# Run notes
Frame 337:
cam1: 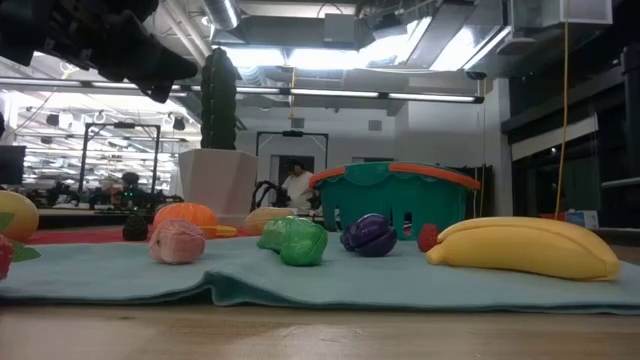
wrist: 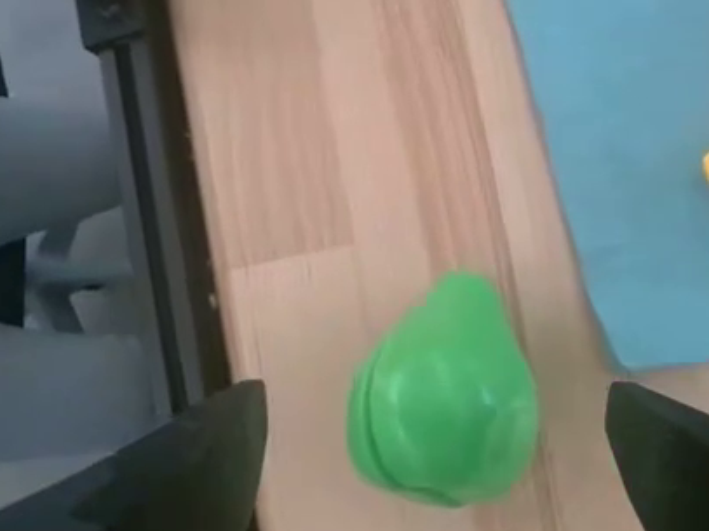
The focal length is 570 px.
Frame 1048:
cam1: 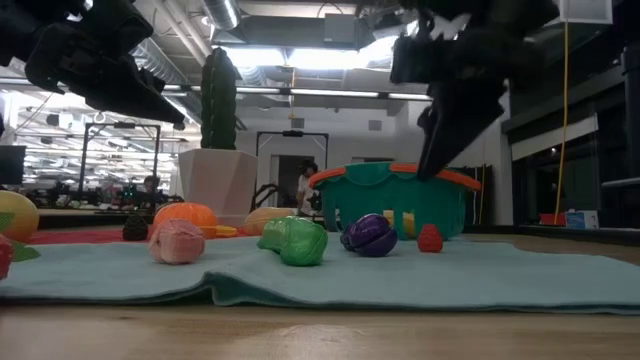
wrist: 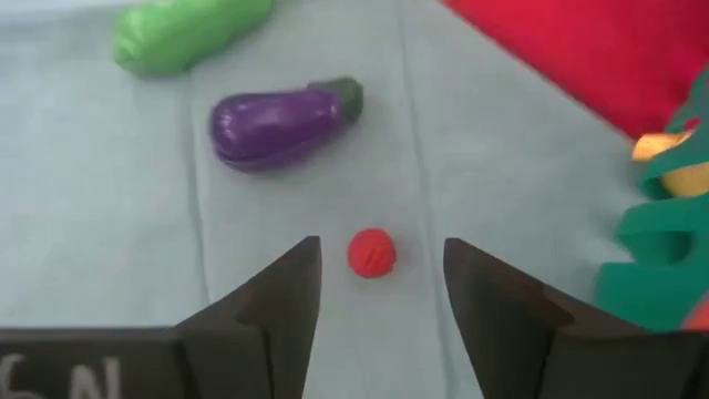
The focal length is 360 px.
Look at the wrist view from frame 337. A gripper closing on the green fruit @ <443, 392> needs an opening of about 4.5 centimeters.
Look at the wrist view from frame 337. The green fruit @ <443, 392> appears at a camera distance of 12.9 centimeters.
